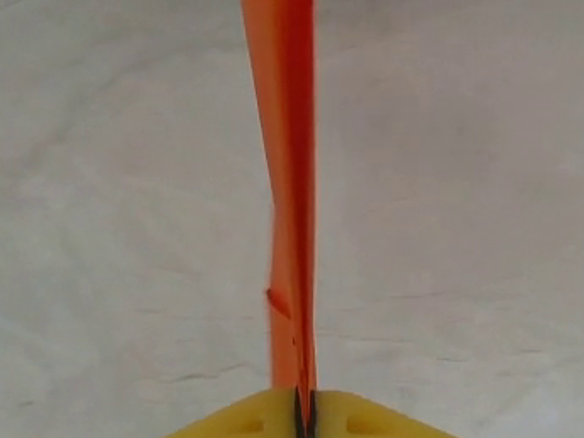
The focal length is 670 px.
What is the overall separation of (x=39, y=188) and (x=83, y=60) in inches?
2.11

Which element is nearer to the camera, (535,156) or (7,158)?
(535,156)

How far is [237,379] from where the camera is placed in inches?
9.91

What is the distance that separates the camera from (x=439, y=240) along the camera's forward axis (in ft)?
0.753

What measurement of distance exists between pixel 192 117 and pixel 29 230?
8.2 cm

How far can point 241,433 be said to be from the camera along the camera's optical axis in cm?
7.9

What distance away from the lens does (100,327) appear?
262mm

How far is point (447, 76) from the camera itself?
0.223m

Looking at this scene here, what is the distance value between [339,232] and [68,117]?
0.114m

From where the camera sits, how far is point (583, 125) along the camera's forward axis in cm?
21.5

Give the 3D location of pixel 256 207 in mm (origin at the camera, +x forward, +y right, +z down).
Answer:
(243, -13, -5)

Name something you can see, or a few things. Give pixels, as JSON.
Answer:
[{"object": "folded orange paper", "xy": [278, 75]}]

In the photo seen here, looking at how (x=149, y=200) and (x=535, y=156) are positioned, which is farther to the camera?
(x=149, y=200)

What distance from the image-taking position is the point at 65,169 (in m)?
0.258

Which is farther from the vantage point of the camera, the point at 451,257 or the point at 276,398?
the point at 451,257

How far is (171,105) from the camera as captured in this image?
24.6 cm

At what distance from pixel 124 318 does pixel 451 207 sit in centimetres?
13.0

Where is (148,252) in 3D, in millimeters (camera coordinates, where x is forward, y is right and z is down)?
(254, -54, 13)
